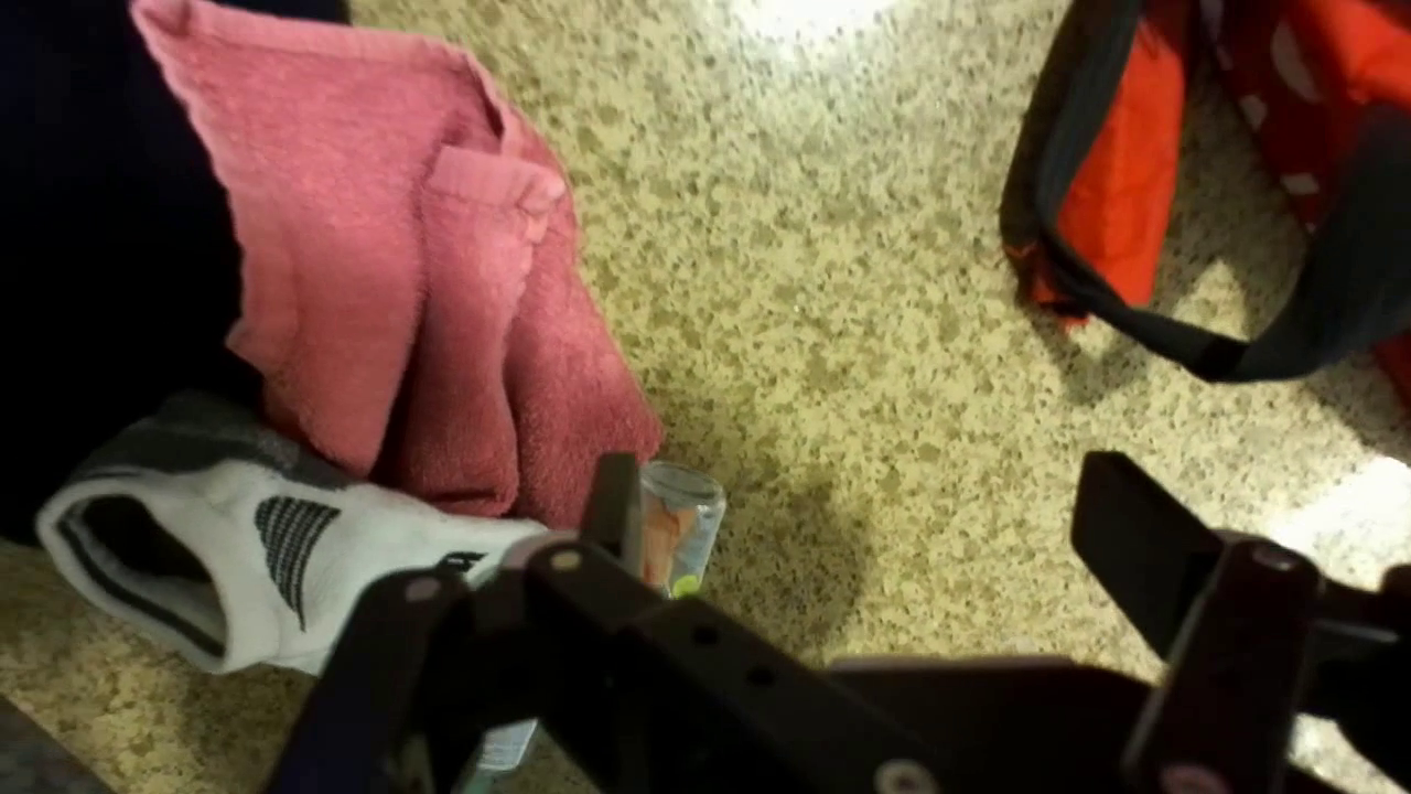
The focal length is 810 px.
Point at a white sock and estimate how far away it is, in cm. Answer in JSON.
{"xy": [223, 542], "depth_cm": 21.1}
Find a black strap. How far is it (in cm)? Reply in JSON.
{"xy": [1349, 301], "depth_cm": 21.2}
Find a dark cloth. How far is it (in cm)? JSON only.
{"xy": [115, 216], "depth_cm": 22.3}
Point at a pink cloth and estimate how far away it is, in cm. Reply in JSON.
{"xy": [419, 332], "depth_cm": 25.2}
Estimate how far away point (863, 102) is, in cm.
28.0
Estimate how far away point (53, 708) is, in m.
0.323
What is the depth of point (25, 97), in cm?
21.3
